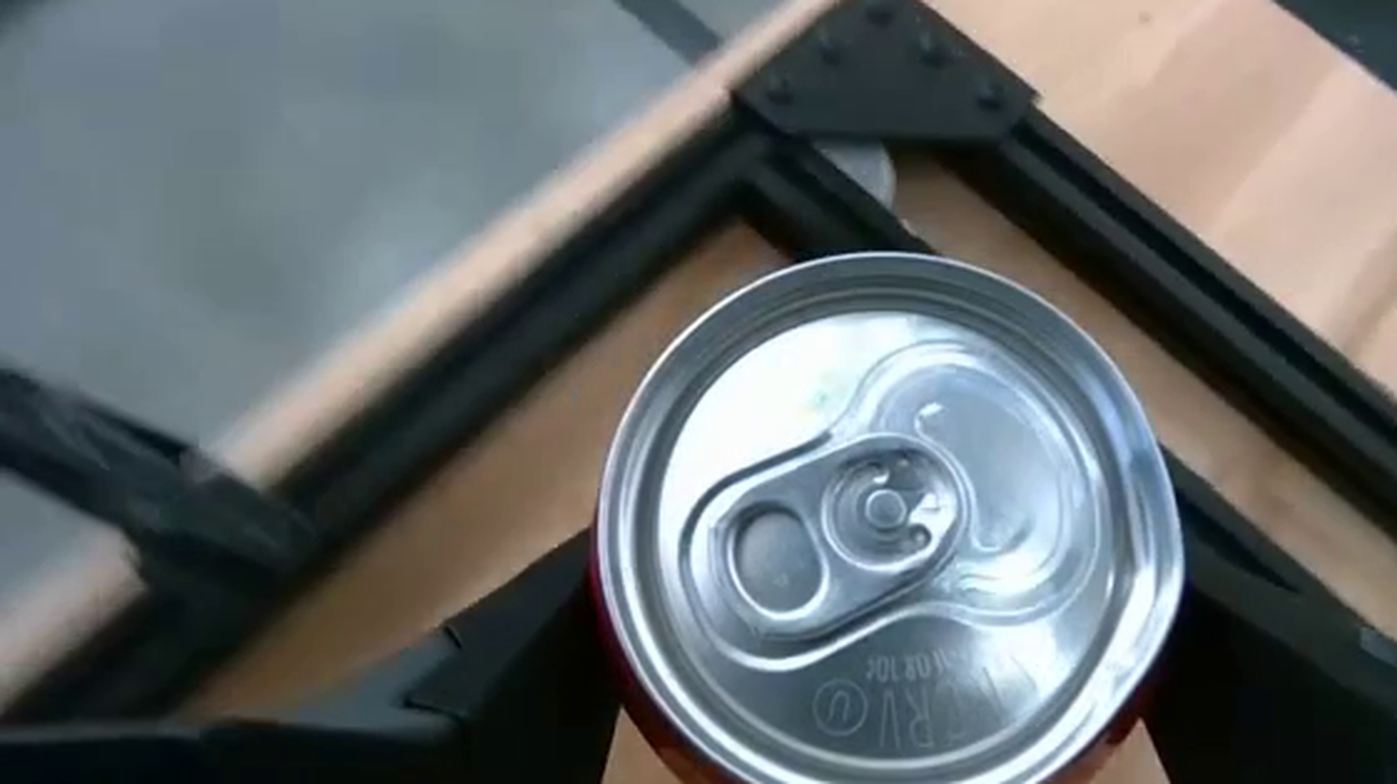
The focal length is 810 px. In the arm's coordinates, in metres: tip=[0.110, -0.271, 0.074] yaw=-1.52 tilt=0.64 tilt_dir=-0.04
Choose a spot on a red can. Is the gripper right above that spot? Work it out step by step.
Red can: at (885, 531)
Spot straight below the gripper: (890, 554)
Offset right in the image ≈ -0.004 m
Offset up in the image ≈ -0.001 m
Image right, in the arm's axes = (cos(yaw), sin(yaw)) = (cos(-1.52), sin(-1.52)) = (0.051, -0.999)
Image up, in the arm's axes = (-sin(yaw), cos(yaw)) = (0.999, 0.051)
Move = offset right · image right + offset up · image up = -0.004 · (0.051, -0.999) + (-0.001) · (0.999, 0.051) = (-0.001, 0.004) m
Target = tip + move = (0.110, -0.271) + (-0.001, 0.004) = (0.109, -0.267) m
Distance to move = √((-0.001)² + 0.004²) = 0.004 m
Lined up (within 0.02 m)? 0.004 < 0.02, so yes
